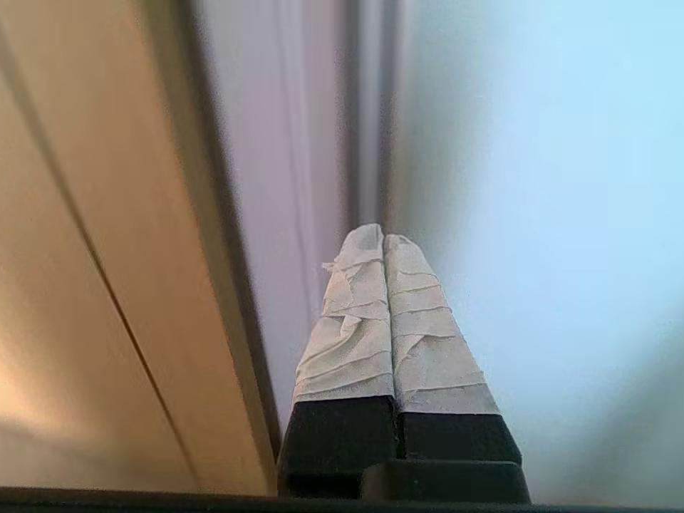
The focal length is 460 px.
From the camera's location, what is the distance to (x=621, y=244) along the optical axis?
492 millimetres

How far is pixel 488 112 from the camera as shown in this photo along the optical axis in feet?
1.478

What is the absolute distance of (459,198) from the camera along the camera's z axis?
0.515 meters

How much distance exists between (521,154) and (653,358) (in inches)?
12.95

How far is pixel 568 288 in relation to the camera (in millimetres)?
547

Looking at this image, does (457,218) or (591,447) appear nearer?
(457,218)

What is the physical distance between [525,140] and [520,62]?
7.5cm

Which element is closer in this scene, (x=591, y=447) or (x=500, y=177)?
(x=500, y=177)

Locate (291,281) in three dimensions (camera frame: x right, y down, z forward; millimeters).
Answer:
(-70, 34, 646)

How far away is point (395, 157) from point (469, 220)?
0.366 feet

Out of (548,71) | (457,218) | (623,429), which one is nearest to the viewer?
(548,71)

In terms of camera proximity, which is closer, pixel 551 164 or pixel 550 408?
pixel 551 164

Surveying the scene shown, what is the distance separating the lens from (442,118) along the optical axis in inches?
18.41

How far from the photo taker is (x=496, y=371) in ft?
2.205

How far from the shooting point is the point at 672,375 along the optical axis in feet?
1.907

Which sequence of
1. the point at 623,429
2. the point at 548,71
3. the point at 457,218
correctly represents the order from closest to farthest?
the point at 548,71, the point at 457,218, the point at 623,429

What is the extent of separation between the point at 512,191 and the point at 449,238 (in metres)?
0.092

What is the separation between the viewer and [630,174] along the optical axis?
0.445 meters

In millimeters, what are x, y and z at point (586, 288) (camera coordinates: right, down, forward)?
(286, 37, 539)

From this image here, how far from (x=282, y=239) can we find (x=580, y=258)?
0.355 metres

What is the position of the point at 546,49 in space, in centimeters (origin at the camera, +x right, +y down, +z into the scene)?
(17.8, -18.0, 40.3)

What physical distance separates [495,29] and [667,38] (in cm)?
13.4

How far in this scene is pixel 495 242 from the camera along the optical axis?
0.536m
